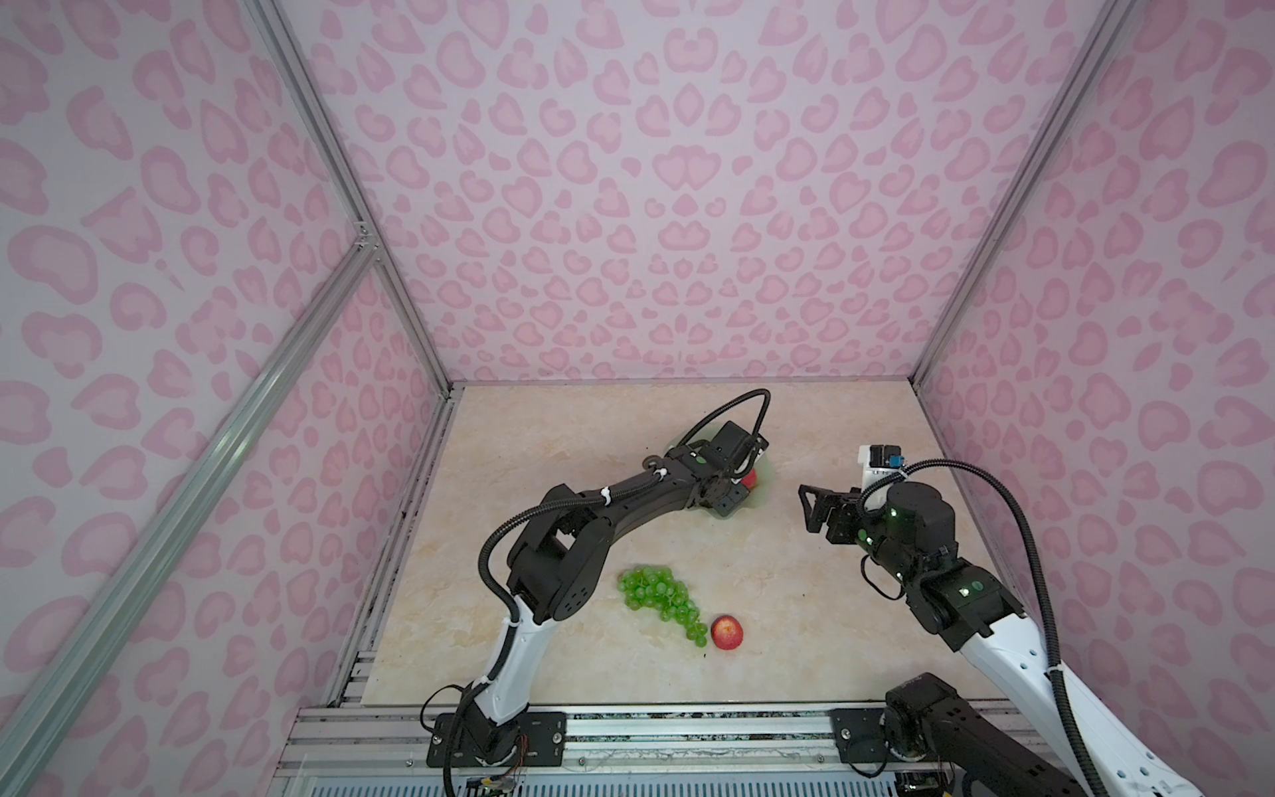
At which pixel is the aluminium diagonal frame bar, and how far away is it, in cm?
(156, 548), 52.9 cm
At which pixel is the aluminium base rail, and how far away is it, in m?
(317, 742), 0.767 m
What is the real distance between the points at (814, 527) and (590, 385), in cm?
70.7
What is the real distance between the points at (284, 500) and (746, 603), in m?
0.770
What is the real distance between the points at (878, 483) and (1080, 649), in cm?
54.6
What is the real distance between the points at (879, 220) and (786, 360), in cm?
37.6
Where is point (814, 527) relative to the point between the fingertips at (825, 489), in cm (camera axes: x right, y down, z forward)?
-4.2, 4.3, -7.5
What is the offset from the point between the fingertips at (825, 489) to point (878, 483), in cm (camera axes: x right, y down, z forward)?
1.9, -2.5, -13.9
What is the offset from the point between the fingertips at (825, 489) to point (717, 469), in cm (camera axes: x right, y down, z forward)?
-17.6, -3.7, -6.5
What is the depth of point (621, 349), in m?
1.196
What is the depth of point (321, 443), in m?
0.845
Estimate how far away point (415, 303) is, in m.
1.089
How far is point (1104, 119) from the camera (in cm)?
74.9
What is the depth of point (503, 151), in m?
0.865
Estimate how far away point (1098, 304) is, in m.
0.777
